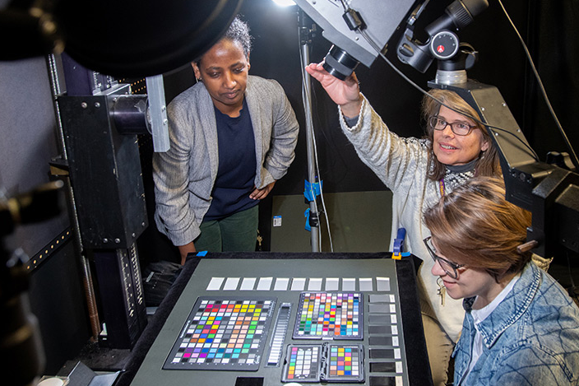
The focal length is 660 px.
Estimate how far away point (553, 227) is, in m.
0.973
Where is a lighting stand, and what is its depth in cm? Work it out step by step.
Location: (310, 128)
Edges: (299, 7), (315, 251)
Size in the image = sqrt((315 - 299)^2 + (251 - 7)^2) = 245 px
Real size ≈ 83.7 cm
Distance from the camera = focal length * real size / size in the image = 660 * 83.7 / 245 = 225.5 cm
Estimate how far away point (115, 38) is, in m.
0.801
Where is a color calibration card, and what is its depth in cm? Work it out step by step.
Location: (222, 336)
Edges: (163, 364), (270, 314)
Size in the image = sqrt((270 - 163)^2 + (364 - 314)^2) = 118 px
Real size ≈ 25.9 cm
Distance from the camera = focal length * real size / size in the image = 660 * 25.9 / 118 = 144.9 cm
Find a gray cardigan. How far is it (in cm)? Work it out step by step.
Location: (201, 152)
Edges: (155, 215), (283, 92)
Size in the image = sqrt((283 - 155)^2 + (215 - 92)^2) = 178 px
Real size ≈ 60.9 cm
Distance from the camera = focal length * real size / size in the image = 660 * 60.9 / 178 = 225.8 cm
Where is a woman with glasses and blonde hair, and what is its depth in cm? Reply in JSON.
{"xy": [418, 183], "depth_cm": 199.0}
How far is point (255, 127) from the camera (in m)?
2.369
